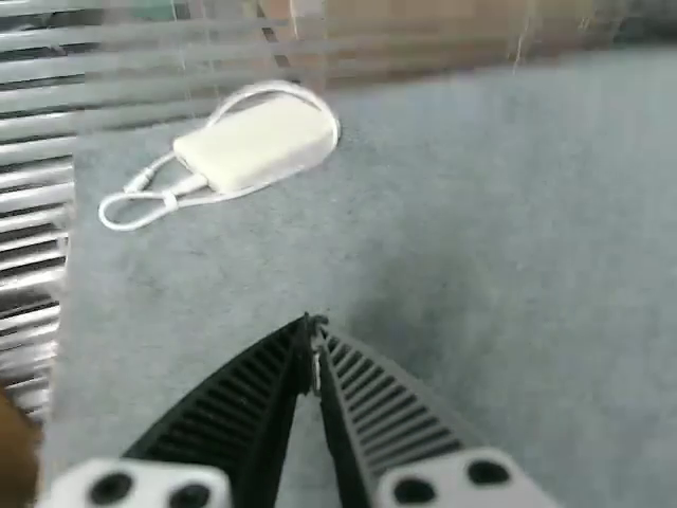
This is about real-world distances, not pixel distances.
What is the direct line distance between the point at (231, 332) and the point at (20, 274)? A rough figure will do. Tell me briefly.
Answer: About 22 cm, straight-line.
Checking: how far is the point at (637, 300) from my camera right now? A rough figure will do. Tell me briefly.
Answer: I'd say 25 cm.
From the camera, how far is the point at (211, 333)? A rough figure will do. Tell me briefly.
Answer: Estimated at 22 cm.
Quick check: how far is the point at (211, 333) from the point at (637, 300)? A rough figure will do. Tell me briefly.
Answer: Close to 22 cm.
